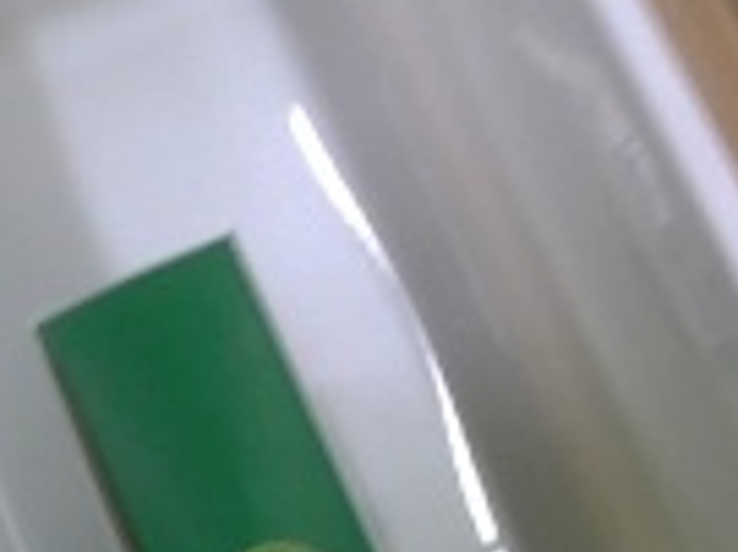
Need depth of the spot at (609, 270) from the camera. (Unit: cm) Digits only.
21.5
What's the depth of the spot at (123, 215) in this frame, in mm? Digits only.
299
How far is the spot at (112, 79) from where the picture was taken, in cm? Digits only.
30.7
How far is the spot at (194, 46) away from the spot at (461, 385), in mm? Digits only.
111
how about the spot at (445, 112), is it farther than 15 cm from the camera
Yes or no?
yes
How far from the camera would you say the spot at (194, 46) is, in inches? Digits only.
12.2
